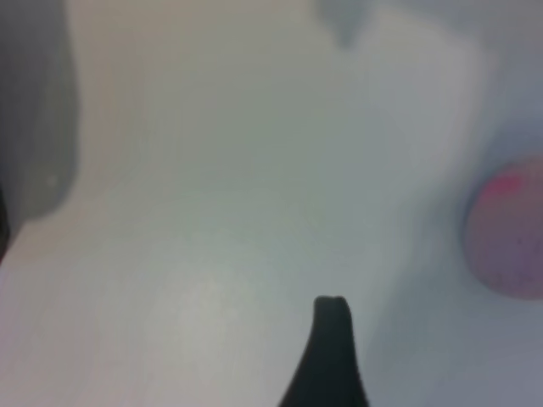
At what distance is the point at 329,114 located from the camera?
10.73 inches

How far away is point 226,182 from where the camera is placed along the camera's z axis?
0.278 meters

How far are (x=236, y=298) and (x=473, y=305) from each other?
0.512 feet

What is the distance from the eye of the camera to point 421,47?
26.7 cm

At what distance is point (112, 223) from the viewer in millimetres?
281

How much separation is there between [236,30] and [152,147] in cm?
8.9

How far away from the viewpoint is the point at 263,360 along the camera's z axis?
0.294 metres

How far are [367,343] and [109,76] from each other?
239 millimetres

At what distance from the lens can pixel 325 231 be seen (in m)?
0.282

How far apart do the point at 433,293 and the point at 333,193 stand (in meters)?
0.094

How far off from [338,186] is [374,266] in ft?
0.190

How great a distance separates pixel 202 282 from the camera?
0.939 feet

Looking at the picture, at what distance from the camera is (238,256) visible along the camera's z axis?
0.284 meters

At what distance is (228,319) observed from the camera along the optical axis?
11.40 inches

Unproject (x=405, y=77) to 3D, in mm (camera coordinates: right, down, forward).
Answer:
(81, -72, 270)

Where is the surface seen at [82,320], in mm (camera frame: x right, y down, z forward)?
(-126, 83, 289)

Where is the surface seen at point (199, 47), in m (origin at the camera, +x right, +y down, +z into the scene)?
(-0.045, -0.089, 0.267)

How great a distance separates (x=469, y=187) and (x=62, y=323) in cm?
27.9
